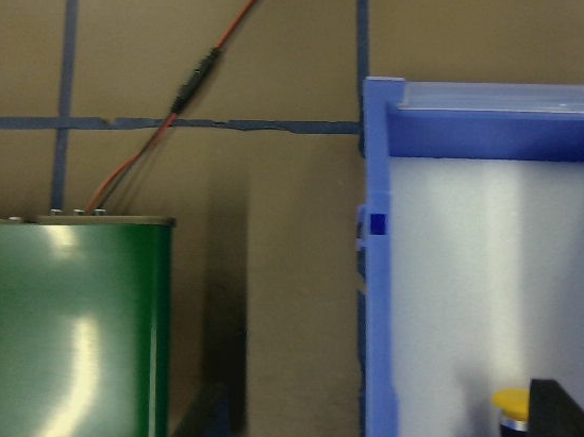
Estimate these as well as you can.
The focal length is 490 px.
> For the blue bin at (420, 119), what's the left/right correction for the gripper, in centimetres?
Right 4.0 centimetres.
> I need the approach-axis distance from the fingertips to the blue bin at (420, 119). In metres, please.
0.172 metres.
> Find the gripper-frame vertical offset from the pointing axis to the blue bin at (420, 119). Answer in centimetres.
Up 10.1 centimetres.
